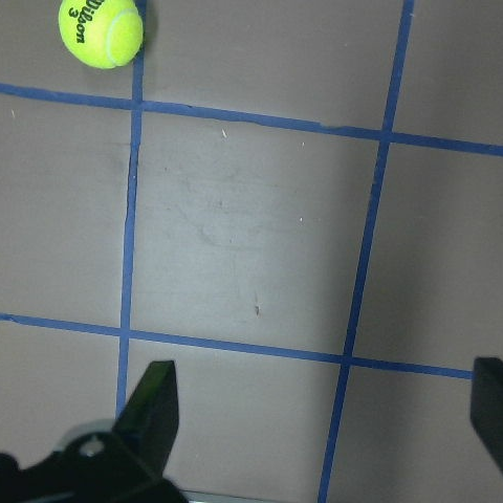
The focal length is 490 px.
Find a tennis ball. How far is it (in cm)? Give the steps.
Position in the image: (102, 30)
Opposite edges: (61, 34), (141, 34)
Size in pixels = 141 − 61 = 80 px
Physical size ≈ 6.3 cm
Depth = focal length × physical size ÷ size in pixels = 490 × 6.3 ÷ 80 = 38.6 cm
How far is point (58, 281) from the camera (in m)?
0.503
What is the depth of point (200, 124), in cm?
46.3
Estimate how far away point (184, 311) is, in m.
0.510
